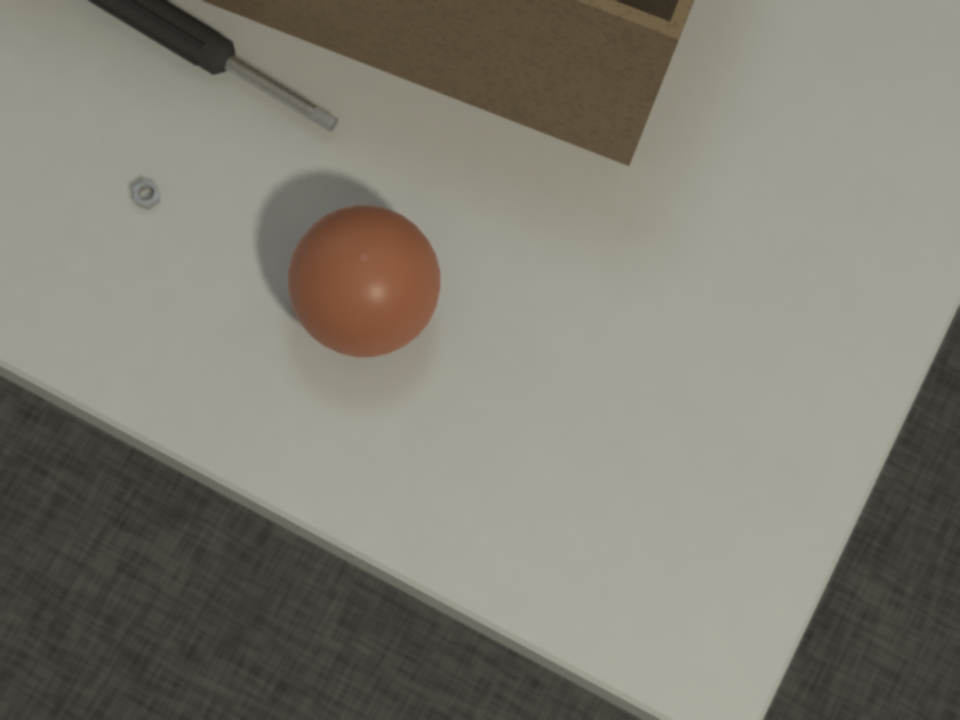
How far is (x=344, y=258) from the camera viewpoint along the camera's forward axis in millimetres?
654

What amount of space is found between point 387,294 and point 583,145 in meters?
0.120

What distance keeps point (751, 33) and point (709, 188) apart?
0.070m

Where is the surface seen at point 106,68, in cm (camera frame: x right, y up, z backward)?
(-14.8, 11.6, -72.6)

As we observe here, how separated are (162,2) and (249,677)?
36.63 inches

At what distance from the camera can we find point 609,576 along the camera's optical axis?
0.687 m

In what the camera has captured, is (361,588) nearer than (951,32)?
No

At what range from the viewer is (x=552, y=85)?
0.685 m

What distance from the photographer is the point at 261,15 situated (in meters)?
0.727

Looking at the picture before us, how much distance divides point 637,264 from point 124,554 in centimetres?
94.9

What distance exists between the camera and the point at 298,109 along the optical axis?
716mm

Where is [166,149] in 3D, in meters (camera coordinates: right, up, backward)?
(-0.123, 0.083, -0.719)

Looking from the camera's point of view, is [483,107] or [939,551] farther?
[939,551]

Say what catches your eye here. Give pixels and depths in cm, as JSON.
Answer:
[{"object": "nut", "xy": [143, 187], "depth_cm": 71.1}]

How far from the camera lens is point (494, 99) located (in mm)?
717

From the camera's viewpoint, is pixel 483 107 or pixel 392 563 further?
pixel 483 107

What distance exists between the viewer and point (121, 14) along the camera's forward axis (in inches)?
28.34

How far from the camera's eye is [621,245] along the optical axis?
2.363 feet
